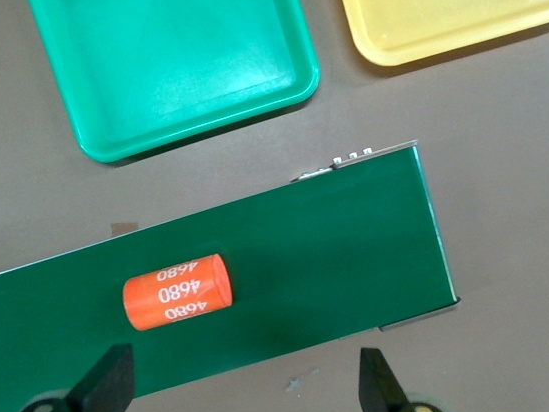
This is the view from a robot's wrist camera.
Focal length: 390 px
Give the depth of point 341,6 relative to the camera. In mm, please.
405
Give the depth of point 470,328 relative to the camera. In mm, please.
425
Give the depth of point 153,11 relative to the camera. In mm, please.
405
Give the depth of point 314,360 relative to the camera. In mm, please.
425
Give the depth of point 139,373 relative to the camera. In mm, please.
350
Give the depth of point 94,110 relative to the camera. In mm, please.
408
